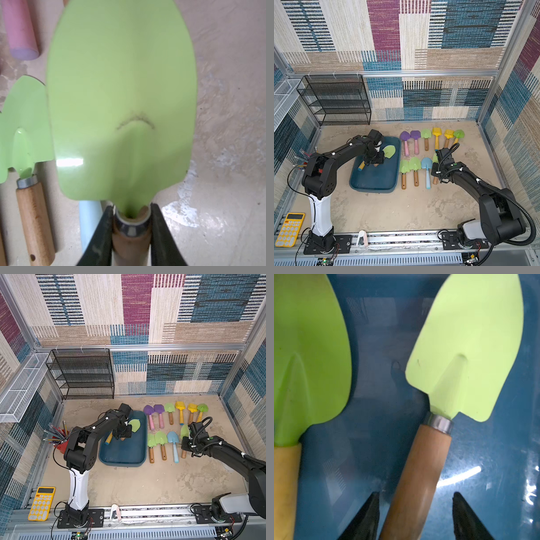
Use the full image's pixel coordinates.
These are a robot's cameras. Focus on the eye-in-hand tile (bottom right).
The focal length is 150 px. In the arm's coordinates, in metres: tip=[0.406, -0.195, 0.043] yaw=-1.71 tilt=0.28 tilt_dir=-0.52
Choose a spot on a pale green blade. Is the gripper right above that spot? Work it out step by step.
Pale green blade: pixel (465, 343)
Where the gripper would land: (418, 487)
Offset right in the image ≈ 0.031 m
Offset up in the image ≈ 0.084 m
Image right, in the arm's axes = (cos(yaw), sin(yaw)) = (cos(-1.71), sin(-1.71)) = (-0.139, -0.990)
Image up, in the arm's axes = (-sin(yaw), cos(yaw)) = (0.990, -0.139)
Move = offset right · image right + offset up · image up = 0.031 · (-0.139, -0.990) + 0.084 · (0.990, -0.139) = (0.079, -0.042) m
New position = tip + move = (0.406, -0.195) + (0.079, -0.042) = (0.485, -0.237) m
Distance to move = √(0.079² + (-0.042)²) = 0.089 m
Lined up (within 0.02 m)? 0.089 ≥ 0.02, so no
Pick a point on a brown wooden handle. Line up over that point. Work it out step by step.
Brown wooden handle: pixel (419, 469)
Where the gripper would land: (418, 487)
Offset right in the image ≈ 0.001 m
Offset up in the image ≈ 0.016 m
Image right, in the arm's axes = (cos(yaw), sin(yaw)) = (cos(-1.71), sin(-1.71)) = (-0.139, -0.990)
Image up, in the arm's axes = (-sin(yaw), cos(yaw)) = (0.990, -0.139)
Move = offset right · image right + offset up · image up = 0.001 · (-0.139, -0.990) + 0.016 · (0.990, -0.139) = (0.016, -0.003) m
New position = tip + move = (0.406, -0.195) + (0.016, -0.003) = (0.422, -0.198) m
Distance to move = √(0.016² + (-0.003)²) = 0.016 m
Lined up to begin with (within 0.02 m)? 0.016 < 0.02, so yes
